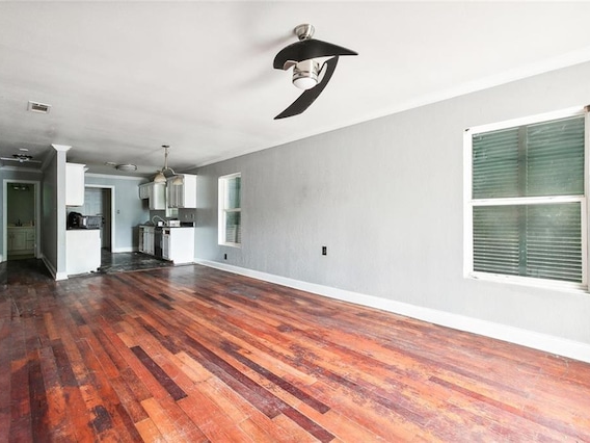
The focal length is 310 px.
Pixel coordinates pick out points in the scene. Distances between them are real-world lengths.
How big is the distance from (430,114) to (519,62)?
33.1 inches

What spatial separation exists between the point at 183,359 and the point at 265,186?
3450mm

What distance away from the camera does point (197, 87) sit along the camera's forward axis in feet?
9.57

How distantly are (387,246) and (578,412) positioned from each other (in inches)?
81.1

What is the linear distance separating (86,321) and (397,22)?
12.5ft

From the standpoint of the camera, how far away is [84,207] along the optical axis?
30.7 feet

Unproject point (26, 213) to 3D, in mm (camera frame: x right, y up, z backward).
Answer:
(-7846, 228, -8672)

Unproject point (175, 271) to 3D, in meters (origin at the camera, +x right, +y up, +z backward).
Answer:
(-2.41, -1.01, -6.04)

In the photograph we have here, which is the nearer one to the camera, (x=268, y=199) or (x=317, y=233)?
(x=317, y=233)

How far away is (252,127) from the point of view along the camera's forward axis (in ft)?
14.0

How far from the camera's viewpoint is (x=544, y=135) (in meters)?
2.72

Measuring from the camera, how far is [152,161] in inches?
264

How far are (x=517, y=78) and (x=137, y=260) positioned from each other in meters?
7.67

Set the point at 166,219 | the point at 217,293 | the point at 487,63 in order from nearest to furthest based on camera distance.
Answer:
1. the point at 487,63
2. the point at 217,293
3. the point at 166,219

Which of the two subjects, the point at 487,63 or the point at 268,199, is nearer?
the point at 487,63

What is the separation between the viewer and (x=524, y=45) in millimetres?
2314

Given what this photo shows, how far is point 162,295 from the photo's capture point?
4.18 meters

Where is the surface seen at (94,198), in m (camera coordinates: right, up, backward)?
(-6.44, 0.75, -9.58)

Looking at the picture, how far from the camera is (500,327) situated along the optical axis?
285 centimetres

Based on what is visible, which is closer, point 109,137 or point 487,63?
point 487,63

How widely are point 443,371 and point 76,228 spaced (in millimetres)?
6544

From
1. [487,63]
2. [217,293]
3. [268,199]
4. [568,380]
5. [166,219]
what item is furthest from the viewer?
[166,219]

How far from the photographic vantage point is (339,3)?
5.90 ft
